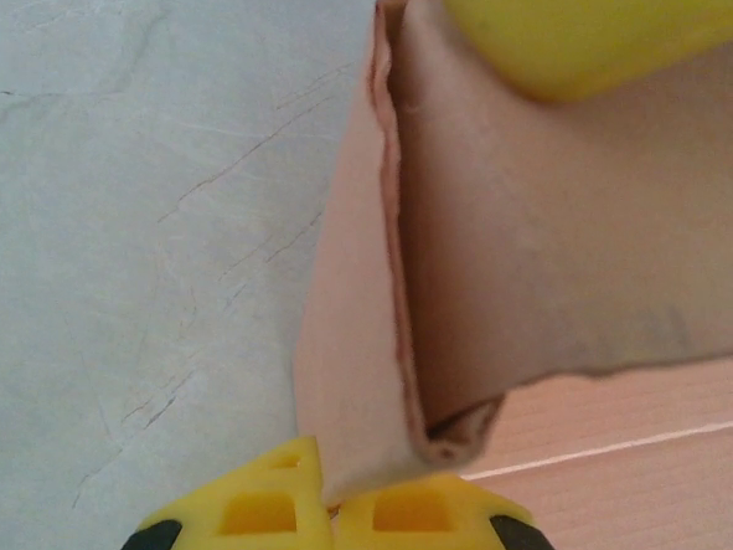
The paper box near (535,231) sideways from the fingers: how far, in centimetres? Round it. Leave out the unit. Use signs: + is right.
2
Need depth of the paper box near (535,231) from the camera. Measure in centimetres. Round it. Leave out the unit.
5
